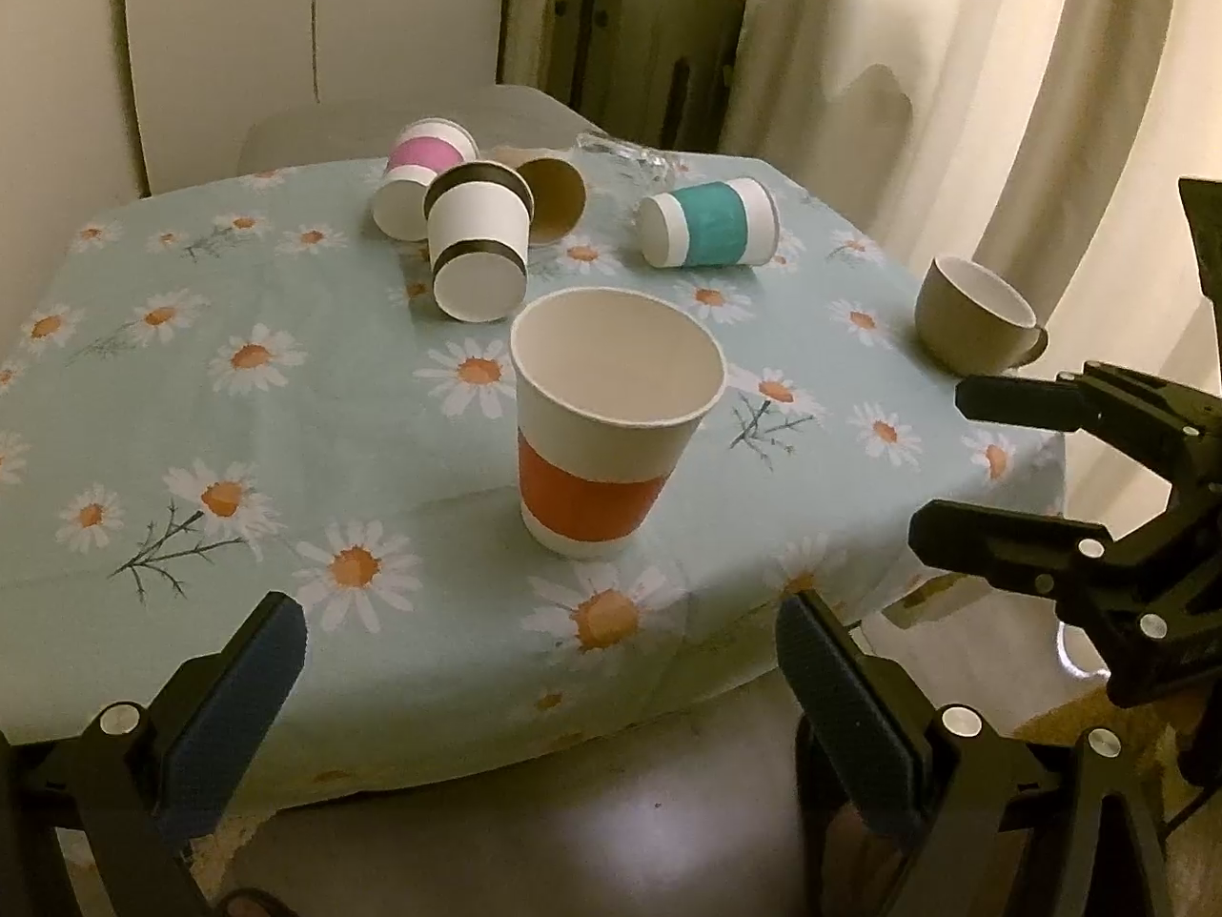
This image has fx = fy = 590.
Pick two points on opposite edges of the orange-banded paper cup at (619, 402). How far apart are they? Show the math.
True size ≈ 9.6 cm
Opposite edges: (613, 288), (628, 538)
Size in the image = √((628 − 613)² + (538 − 288)²) = 250 px
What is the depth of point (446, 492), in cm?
25.4
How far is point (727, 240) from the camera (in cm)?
38.7
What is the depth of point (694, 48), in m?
1.022
